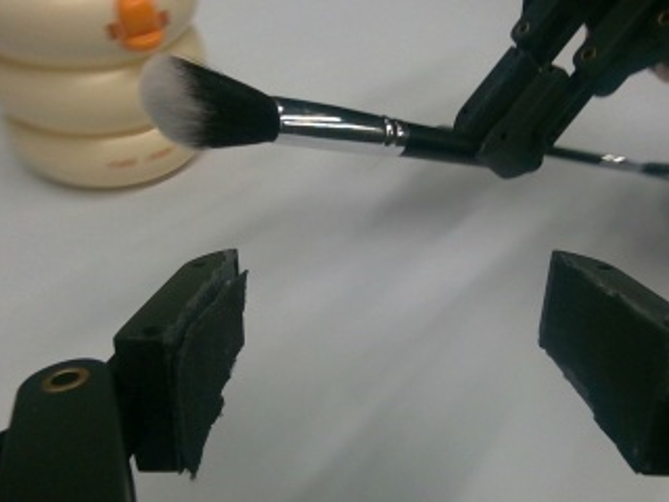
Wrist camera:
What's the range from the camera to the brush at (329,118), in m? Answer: It's roughly 0.142 m from the lens.
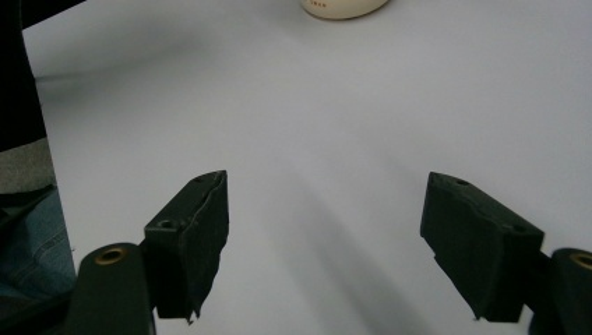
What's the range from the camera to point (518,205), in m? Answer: It's roughly 0.166 m from the lens.
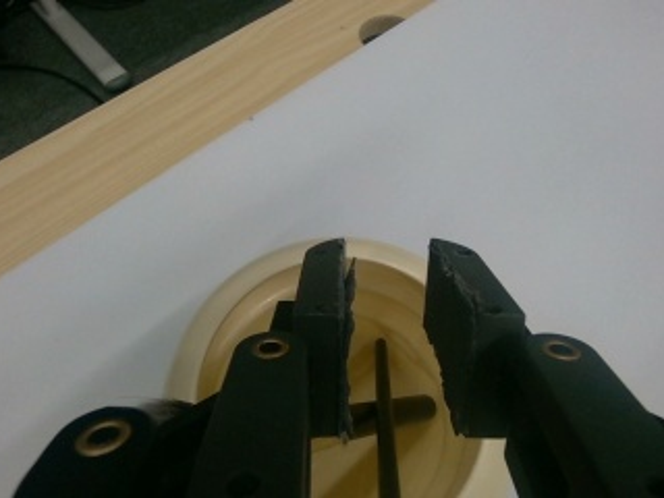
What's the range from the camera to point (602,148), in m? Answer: It's roughly 0.282 m from the lens.
